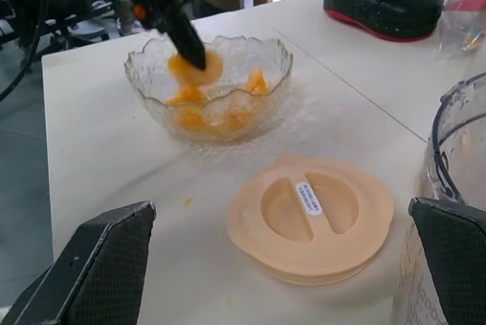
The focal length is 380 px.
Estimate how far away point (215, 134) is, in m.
0.42
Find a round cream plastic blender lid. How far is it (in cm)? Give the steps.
Position in the image: (311, 217)
Edges: (236, 196), (381, 245)
Size in pixels = sqrt((381 - 236)**2 + (245 - 196)**2) = 153 px
Physical size ~ 12.6 cm
Depth = focal length * physical size / size in pixels = 380 * 12.6 / 153 = 31.3 cm
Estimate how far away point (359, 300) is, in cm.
27.7
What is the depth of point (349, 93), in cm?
48.5
